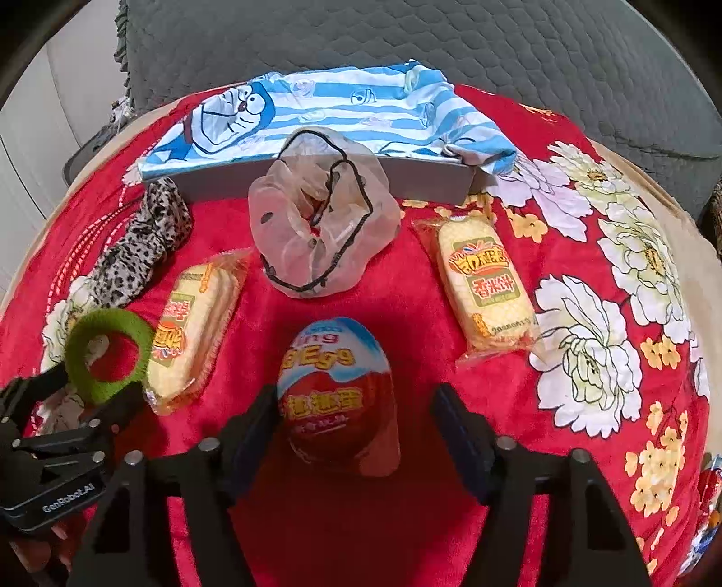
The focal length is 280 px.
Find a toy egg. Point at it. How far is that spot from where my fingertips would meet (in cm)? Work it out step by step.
Where the fingertips would meet: pixel (361, 391), depth ≈ 12.9 cm
Toy egg: pixel (336, 393), depth ≈ 9.3 cm
Ahead = object depth − fingertip depth = 9.3 − 12.9 = -3.6 cm
Right of the fingertips ≈ -0.9 cm
Down from the fingertips ≈ -1.0 cm
Total distance = √(ahead² + right² + down²) = √((-3.6)² + (-0.9)² + (-1.0)²) = 3.8 cm
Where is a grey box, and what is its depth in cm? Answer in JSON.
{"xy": [424, 179], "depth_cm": 18.3}
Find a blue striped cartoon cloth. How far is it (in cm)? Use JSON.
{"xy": [325, 113], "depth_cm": 27.8}
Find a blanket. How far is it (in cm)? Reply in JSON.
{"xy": [451, 519], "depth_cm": 9.7}
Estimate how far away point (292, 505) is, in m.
0.10
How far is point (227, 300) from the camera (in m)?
0.14
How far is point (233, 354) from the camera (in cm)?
13.7
